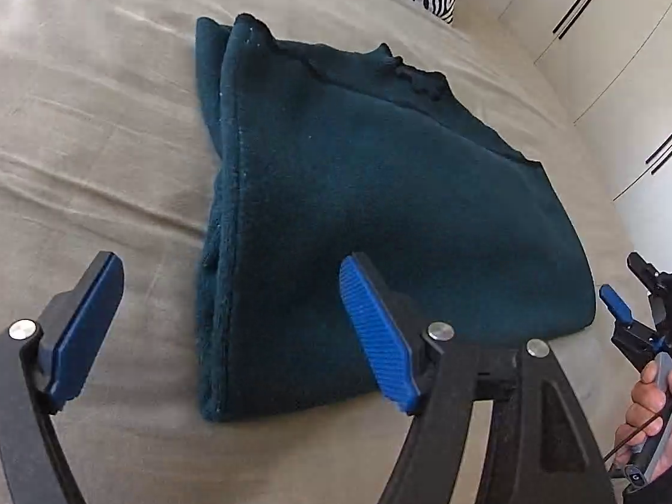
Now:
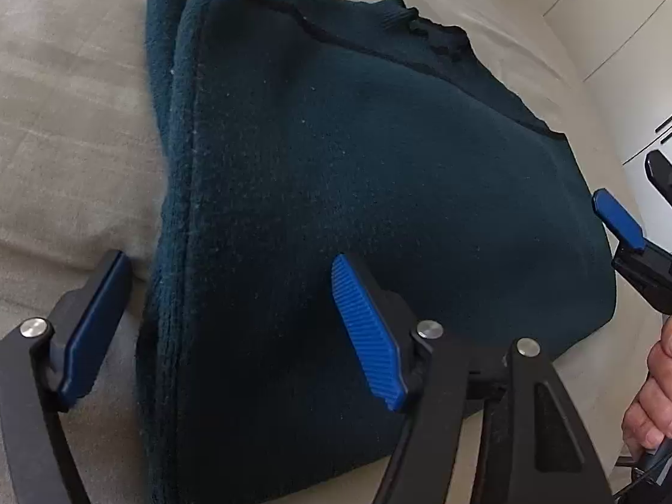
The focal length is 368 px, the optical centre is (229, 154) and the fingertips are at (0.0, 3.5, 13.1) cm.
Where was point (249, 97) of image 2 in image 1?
[273, 118]
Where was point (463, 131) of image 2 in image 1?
[436, 153]
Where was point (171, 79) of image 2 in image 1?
[218, 101]
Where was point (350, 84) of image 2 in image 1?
[347, 114]
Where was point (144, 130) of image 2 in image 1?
[200, 136]
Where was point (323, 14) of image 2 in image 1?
[326, 61]
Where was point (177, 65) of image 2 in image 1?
[223, 91]
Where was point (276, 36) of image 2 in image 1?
[291, 77]
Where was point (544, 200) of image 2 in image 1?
[513, 212]
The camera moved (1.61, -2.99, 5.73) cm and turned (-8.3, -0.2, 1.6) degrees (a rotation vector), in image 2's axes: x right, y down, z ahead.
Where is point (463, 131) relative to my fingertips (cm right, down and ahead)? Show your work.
In image 1: (436, 153)
Lens distortion: noticeable, but triangulation still works here
Without the rotation = (436, 153) rotated by (8.3, 0.2, -1.6) degrees = (439, 93)
Disparity in y = 93 - 131 = -38 px
Pixels from centre = 93 - 154 = -61 px
Depth = (focal length * move down - pixels from centre * move ahead) / disparity = (368 * (-2.99) - (-61) * 5.73) / (-38) = (-1100.32 - (-349.53)) / (-38) = -750.79 / (-38) = 19.8 cm
Right of the camera ~ 14.8 cm
Down from the camera ~ -1.4 cm
Offset = (right, down, depth) - fingertips = (14.8, -1.4, 19.8) - (0.0, 3.5, 13.1) = (14.8, -4.9, 6.7) cm
If I closed now, would that point be between the fingertips? no
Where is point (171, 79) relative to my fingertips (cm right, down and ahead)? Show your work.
In image 1: (218, 101)
Lens distortion: small
Without the rotation = (218, 101) rotated by (8.3, 0.2, -1.6) degrees = (217, 45)
Disparity in x = 217 - 171 = 46 px
Pixels from centre = 217 - 229 = -12 px
Depth = (focal length * move right - pixels from centre * move ahead) / disparity = (368 * 1.61 - (-12) * 5.73) / 46 = (592.48 - (-68.76)) / 46 = 661.24 / 46 = 14.4 cm
Right of the camera = (x - centre x) * depth / focal length = (171 - 229) * 14.4 / 368 = -2.3 cm
Down from the camera = (y - centre y) * depth / focal length = (79 - 154) * 14.4 / 368 = -2.9 cm
Offset = (right, down, depth) - fingertips = (-2.3, -2.9, 14.4) - (0.0, 3.5, 13.1) = (-2.3, -6.4, 1.3) cm
If I closed now, would that point be between the fingertips? no
